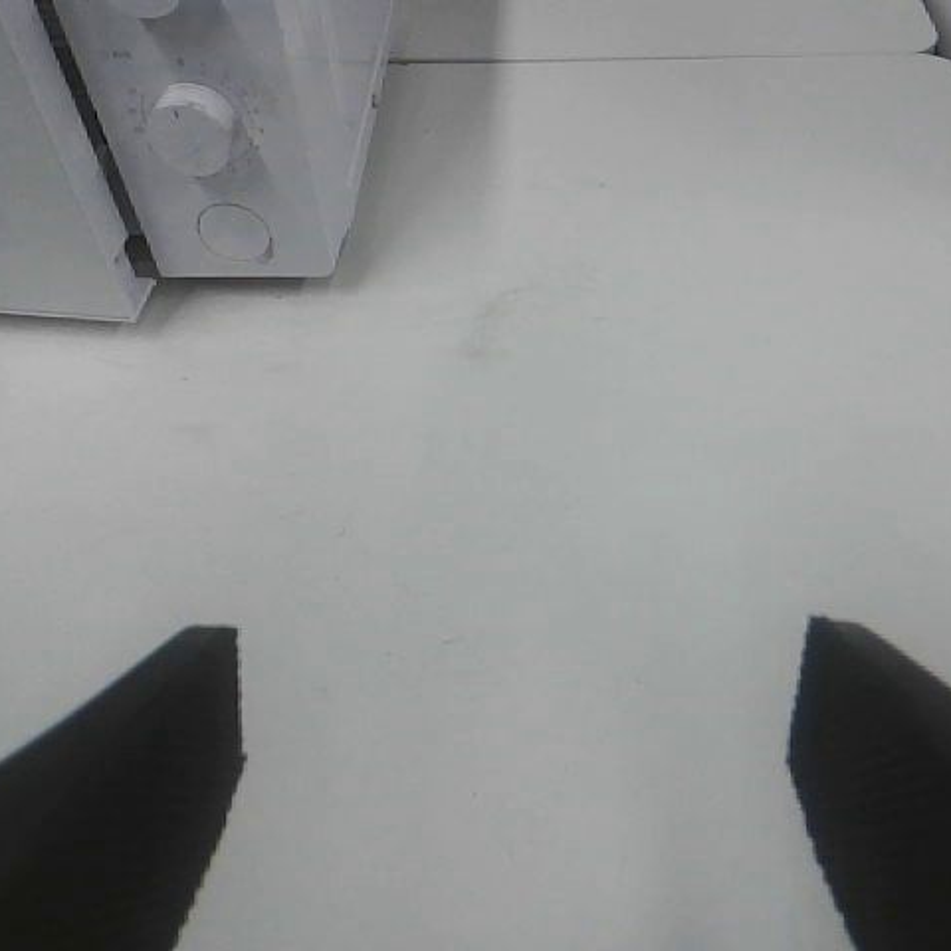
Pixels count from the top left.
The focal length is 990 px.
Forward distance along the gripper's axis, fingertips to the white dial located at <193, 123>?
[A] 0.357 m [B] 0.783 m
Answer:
[A]
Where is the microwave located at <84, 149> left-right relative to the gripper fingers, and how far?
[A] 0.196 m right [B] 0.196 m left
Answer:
[B]
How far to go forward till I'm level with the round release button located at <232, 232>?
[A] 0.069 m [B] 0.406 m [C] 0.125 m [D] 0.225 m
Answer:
[B]
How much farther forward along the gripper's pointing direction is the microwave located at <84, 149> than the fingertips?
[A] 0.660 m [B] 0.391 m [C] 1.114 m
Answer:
[B]
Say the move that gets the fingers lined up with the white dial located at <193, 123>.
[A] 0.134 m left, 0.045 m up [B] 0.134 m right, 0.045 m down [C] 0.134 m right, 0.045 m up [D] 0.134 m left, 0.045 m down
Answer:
[A]
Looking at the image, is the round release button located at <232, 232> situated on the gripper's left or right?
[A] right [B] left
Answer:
[B]
